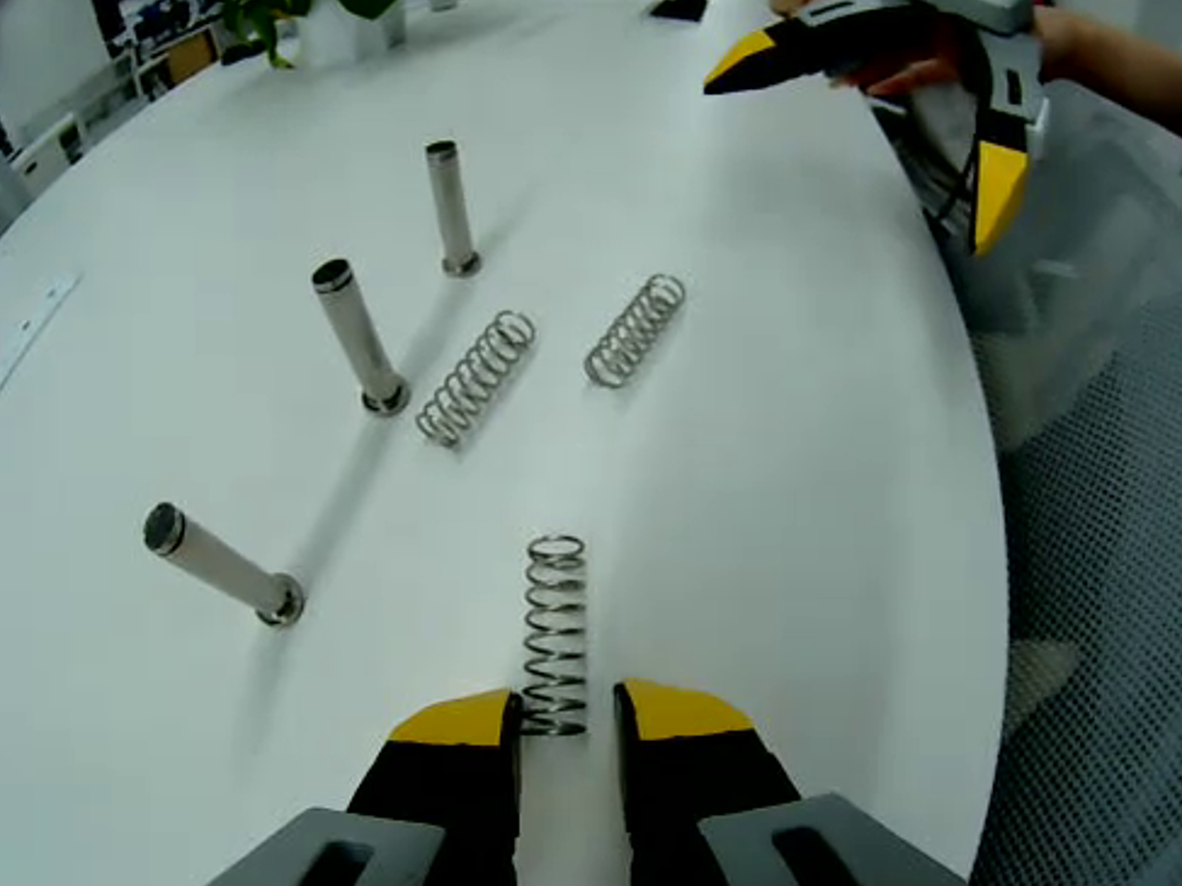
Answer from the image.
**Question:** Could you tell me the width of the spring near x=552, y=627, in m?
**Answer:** around 0.016 m

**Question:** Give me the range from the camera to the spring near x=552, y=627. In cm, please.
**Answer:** around 13.6 cm

